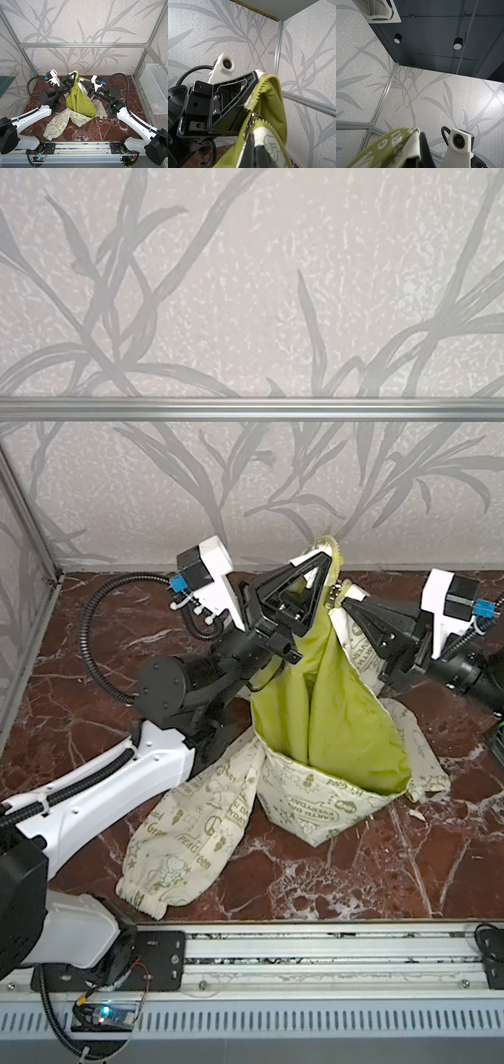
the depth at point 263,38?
30.3 inches.
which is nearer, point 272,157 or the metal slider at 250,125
Point 272,157.
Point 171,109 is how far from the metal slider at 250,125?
6.3 inches.
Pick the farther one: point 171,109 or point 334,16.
Point 334,16.
